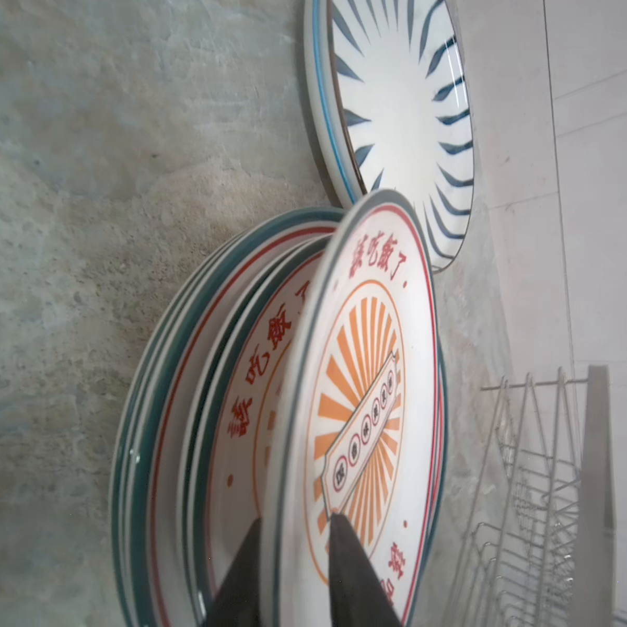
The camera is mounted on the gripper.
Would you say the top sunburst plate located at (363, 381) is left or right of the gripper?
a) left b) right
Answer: b) right
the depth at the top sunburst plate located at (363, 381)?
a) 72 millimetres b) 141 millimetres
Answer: b) 141 millimetres
